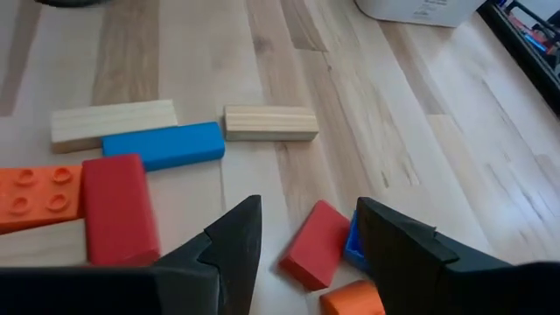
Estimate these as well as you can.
Depth aside, aligning with the red block at x=121, y=232 needs a move of 9.4 centimeters left and 3.0 centimeters down.
Measured along the approach axis, the fingertips are short of the orange block at x=39, y=189 by 4.1 centimeters.
Laterally, the orange block at x=39, y=189 lies away from the gripper tips by 14.3 centimeters left.
The approach-axis offset between the TCP and the blue square block at x=171, y=147 is 8.5 centimeters.
